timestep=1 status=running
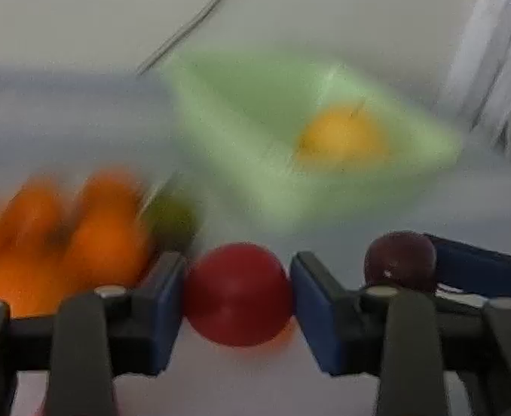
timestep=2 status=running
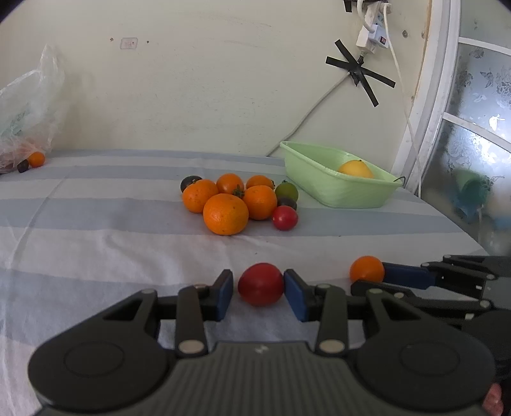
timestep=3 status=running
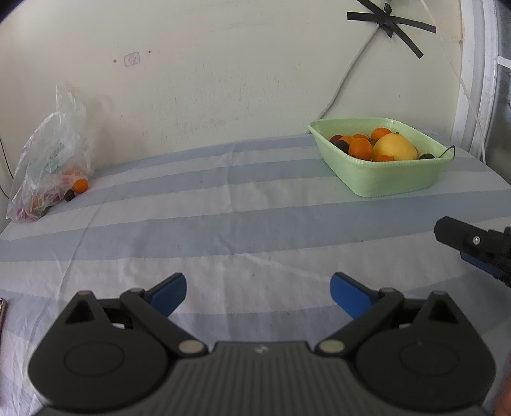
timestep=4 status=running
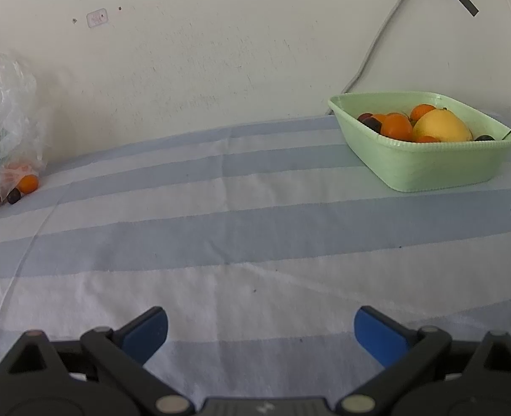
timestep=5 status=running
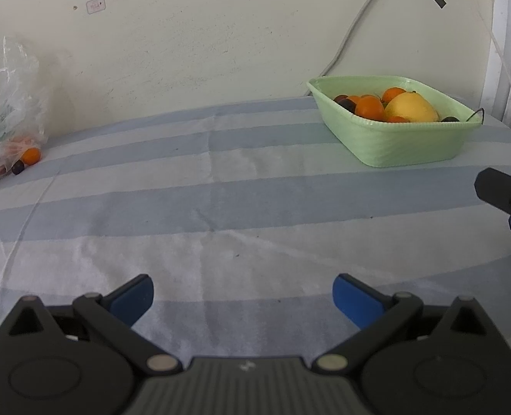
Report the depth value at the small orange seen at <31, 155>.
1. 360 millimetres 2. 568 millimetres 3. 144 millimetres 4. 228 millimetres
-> 1
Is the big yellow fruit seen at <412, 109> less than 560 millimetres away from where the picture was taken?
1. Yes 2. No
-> 1
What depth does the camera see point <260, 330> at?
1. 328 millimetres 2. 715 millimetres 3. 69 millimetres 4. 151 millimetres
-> 4
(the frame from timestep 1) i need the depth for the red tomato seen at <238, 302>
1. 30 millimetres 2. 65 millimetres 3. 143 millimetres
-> 3
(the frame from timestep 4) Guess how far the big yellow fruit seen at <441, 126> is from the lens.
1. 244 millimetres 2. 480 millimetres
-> 1
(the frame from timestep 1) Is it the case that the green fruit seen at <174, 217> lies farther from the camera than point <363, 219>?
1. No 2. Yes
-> 1
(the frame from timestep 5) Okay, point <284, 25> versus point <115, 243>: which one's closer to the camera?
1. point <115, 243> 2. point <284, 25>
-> 1
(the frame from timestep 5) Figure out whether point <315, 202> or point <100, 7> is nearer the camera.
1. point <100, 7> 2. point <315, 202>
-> 2
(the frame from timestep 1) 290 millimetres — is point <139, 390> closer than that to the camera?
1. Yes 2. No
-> 1
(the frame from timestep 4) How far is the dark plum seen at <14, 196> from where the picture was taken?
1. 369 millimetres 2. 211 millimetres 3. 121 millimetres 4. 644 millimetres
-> 1
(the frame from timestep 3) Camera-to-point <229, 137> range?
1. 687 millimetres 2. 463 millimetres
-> 2
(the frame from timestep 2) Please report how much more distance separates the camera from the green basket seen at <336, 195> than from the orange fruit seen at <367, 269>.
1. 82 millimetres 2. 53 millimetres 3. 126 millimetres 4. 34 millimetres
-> 3
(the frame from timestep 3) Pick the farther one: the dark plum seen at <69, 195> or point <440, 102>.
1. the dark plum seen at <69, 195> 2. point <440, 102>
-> 2
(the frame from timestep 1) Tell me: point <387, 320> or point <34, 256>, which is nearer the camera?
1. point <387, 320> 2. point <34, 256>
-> 1
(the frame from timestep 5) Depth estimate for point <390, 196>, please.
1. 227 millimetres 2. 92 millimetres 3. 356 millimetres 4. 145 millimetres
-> 1
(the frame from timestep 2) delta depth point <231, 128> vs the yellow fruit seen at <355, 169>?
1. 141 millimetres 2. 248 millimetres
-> 1
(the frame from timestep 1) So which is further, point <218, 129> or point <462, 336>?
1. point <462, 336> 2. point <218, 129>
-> 2
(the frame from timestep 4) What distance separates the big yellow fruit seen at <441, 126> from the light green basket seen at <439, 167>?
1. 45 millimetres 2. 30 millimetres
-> 1
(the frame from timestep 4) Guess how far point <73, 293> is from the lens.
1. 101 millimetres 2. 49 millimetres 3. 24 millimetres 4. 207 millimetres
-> 4
